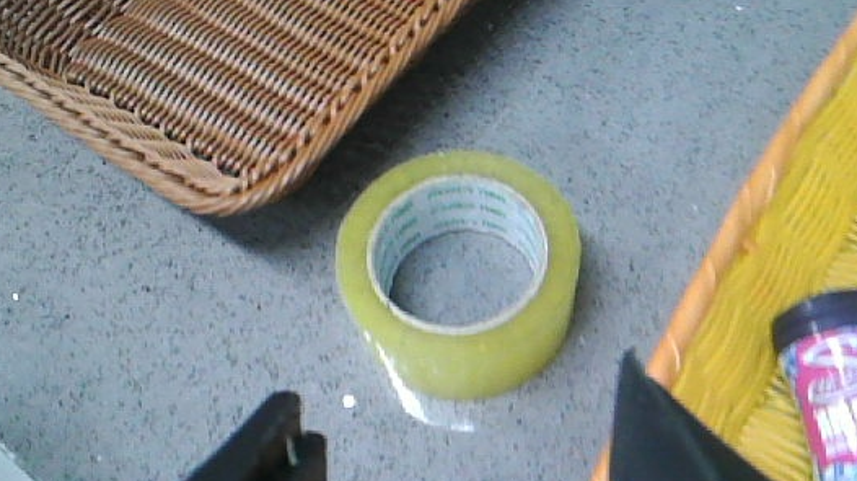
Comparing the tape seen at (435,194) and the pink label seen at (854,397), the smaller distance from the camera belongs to the pink label.
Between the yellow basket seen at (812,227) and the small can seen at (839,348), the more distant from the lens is the yellow basket.
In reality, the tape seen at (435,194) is 10.6 centimetres wide.
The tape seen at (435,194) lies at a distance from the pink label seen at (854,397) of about 19.6 centimetres.
